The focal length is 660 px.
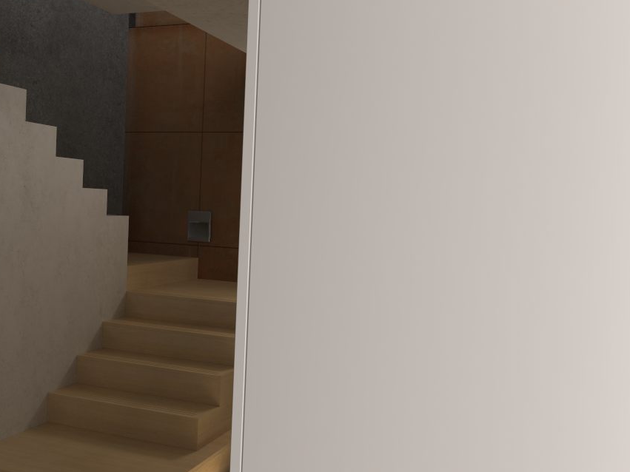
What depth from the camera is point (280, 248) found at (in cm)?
102

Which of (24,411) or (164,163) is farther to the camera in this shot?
(164,163)

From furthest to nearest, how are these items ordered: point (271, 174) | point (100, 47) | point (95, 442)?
1. point (100, 47)
2. point (95, 442)
3. point (271, 174)

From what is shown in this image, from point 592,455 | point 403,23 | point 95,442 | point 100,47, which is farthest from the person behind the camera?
point 100,47

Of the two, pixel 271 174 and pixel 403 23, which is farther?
pixel 271 174

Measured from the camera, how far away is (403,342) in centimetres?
95

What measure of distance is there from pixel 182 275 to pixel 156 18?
2341 mm

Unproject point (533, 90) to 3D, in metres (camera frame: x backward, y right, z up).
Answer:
(-0.88, 0.29, 0.20)

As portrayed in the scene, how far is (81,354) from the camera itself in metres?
4.26

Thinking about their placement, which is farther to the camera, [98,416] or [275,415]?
[98,416]

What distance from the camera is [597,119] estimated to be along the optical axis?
2.81 ft

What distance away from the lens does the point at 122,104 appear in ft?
19.0

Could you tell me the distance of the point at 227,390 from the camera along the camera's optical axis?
3976 mm

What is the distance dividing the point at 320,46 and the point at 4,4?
4.34 meters

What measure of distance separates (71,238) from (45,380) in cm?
88

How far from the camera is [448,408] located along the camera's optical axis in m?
0.93

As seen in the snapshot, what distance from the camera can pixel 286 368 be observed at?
102 cm

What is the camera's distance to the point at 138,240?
5832 millimetres

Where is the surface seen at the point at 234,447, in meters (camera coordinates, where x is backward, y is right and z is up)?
(-1.05, -0.13, -0.34)

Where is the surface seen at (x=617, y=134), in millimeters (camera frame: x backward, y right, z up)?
(-849, 391, 132)

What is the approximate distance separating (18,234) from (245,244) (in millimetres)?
3109

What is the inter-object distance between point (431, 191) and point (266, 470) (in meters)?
0.50

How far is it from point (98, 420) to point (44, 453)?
0.40 meters
